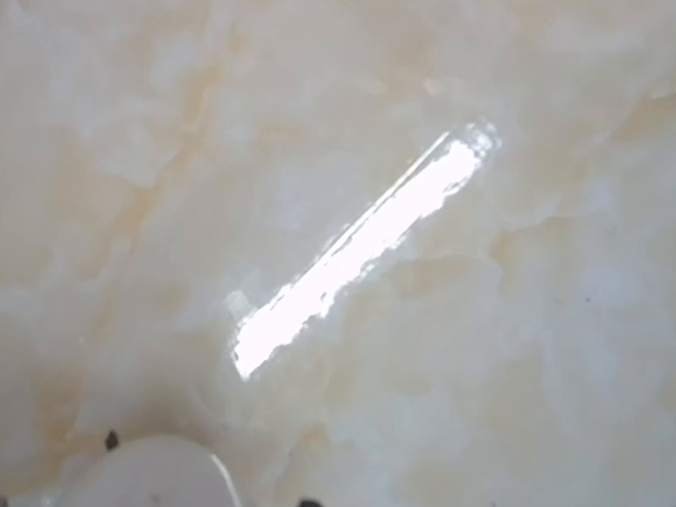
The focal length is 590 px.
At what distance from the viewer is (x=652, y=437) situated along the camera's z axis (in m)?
0.164

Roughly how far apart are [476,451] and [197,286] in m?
0.072

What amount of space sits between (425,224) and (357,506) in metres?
0.060

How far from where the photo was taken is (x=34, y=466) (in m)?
0.114

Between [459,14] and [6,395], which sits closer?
[6,395]

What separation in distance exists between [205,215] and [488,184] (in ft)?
0.200

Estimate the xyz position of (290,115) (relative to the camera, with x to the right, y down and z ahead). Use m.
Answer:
(-0.010, -0.027, 0.123)

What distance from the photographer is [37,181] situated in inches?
4.16

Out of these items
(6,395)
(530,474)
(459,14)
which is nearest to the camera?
(6,395)

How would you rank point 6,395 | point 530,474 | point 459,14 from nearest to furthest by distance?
point 6,395, point 459,14, point 530,474

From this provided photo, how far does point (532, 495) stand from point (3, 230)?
0.129 metres

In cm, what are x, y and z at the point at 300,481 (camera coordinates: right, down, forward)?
(-1.0, 4.6, 13.6)

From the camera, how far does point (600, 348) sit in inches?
6.15

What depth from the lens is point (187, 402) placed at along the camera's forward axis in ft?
0.407

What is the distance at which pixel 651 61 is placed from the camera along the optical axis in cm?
14.9

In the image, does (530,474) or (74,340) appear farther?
(530,474)

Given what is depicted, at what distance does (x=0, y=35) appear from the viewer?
99 millimetres

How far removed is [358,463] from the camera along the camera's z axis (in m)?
0.140

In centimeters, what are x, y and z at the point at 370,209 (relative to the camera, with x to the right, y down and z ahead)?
(0.5, -0.9, 13.2)

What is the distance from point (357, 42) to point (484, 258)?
5.1 cm

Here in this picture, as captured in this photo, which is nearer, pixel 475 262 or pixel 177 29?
pixel 177 29

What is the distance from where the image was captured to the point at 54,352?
112mm

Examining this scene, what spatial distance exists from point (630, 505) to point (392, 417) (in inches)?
2.36
